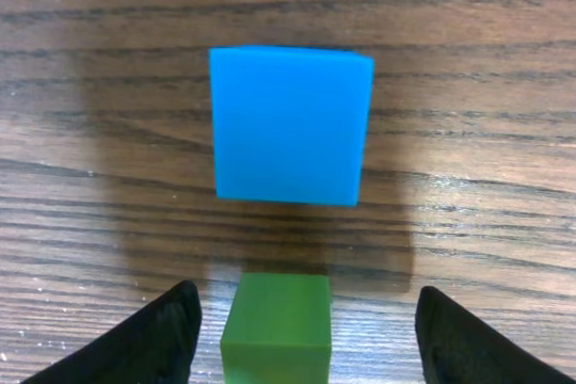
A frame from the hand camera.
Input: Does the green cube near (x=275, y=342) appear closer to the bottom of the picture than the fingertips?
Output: yes
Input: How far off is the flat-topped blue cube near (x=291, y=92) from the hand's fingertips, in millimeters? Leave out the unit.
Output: 61
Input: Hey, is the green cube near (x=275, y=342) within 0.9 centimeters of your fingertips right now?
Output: no
